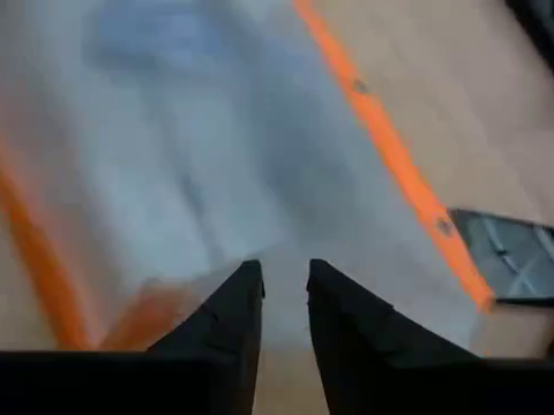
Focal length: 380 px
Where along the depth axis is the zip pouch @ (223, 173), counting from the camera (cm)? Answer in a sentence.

In this image, the depth of the zip pouch @ (223, 173) is roughly 22.1cm.

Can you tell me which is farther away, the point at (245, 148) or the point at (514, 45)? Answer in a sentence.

Of the pair the point at (245, 148) and the point at (514, 45), the one farther out is the point at (514, 45).

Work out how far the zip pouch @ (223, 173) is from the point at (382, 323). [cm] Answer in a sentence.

The actual distance between the zip pouch @ (223, 173) and the point at (382, 323) is close to 16.6cm.

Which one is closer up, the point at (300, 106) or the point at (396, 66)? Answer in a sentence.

Weighing the point at (300, 106) against the point at (396, 66) for camera distance, the nearer is the point at (300, 106).

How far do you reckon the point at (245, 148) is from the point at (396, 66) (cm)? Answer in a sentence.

The distance from the point at (245, 148) to the point at (396, 66) is 17.1cm.

